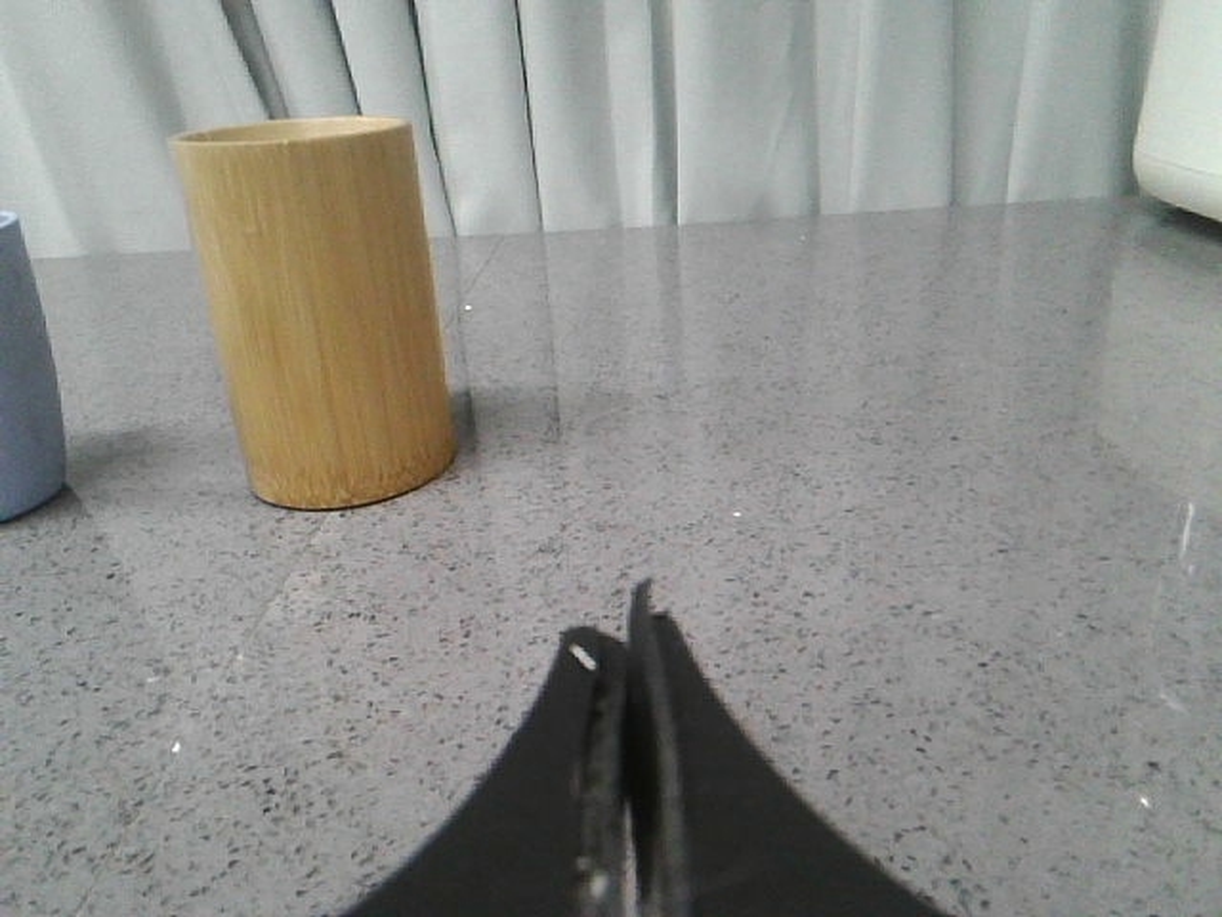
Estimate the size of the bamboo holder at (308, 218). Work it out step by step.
Physical span ≈ 14.8 cm
Opposite edges: (288, 122), (345, 505)
Apparent span = √((345 - 288)² + (505 - 122)²) = 387 px
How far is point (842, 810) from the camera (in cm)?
20.5
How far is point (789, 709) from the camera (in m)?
0.23
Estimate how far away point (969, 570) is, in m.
0.28
